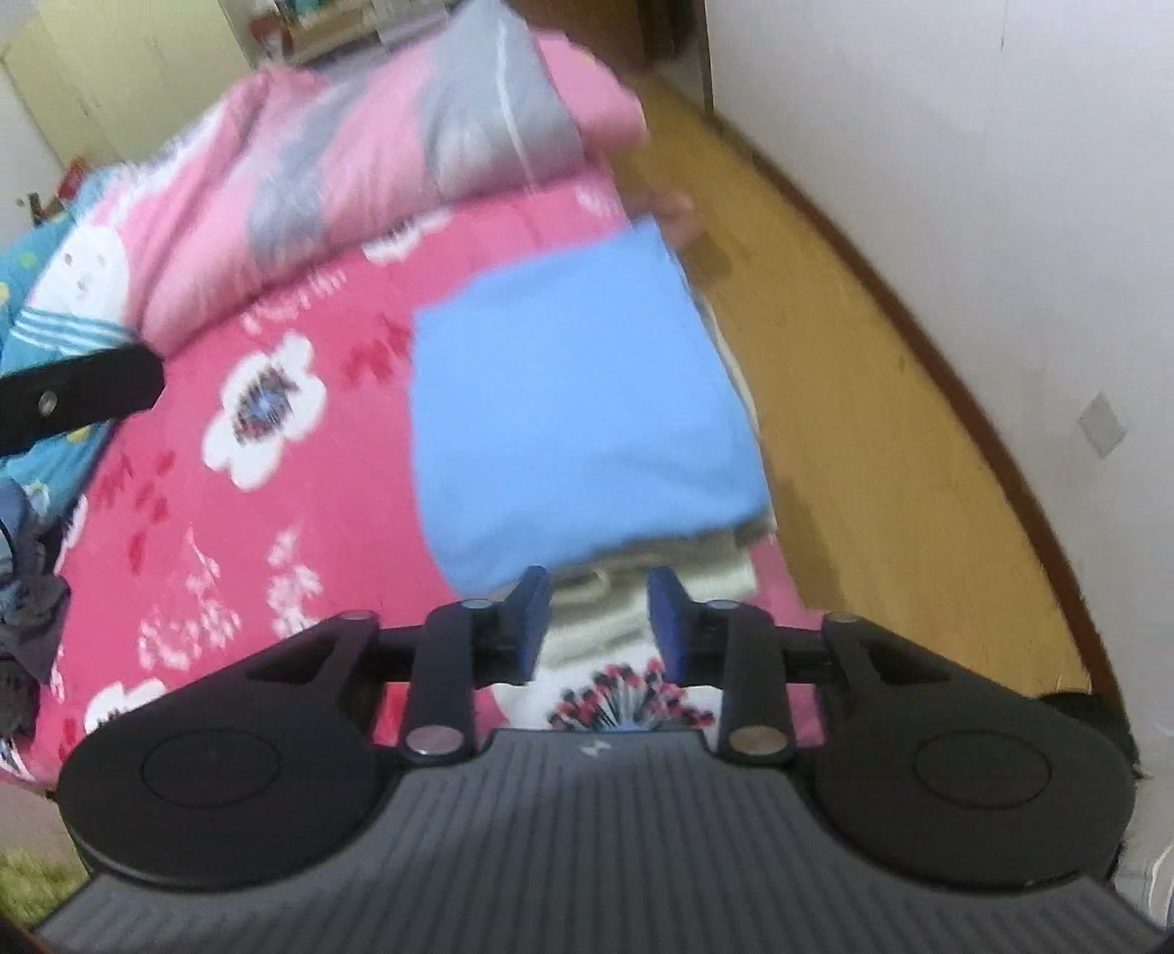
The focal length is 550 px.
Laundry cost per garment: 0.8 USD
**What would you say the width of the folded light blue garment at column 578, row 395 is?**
Around 23.2 centimetres, I'd say.

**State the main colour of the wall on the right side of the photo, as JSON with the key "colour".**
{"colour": "white"}

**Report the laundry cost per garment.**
0.8 USD

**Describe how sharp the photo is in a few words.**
Somewhat blurry and soft

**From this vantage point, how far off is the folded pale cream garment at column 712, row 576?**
I'd estimate 39.4 centimetres.

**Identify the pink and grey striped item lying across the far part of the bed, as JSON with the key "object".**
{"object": "bedding"}

